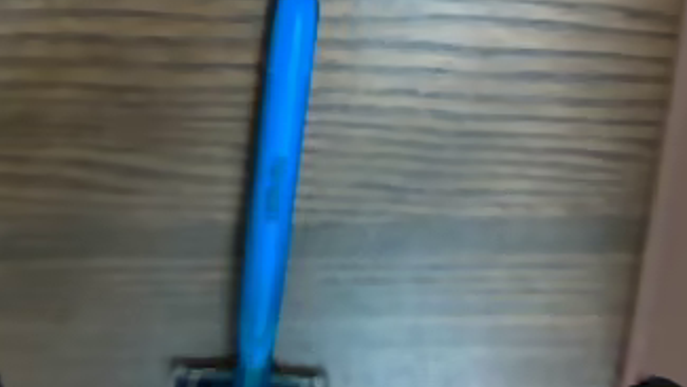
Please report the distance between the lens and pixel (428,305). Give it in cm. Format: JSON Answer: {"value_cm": 18.5}
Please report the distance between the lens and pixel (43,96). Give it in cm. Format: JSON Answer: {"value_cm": 16.0}
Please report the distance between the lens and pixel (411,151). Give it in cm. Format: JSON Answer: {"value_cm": 17.0}
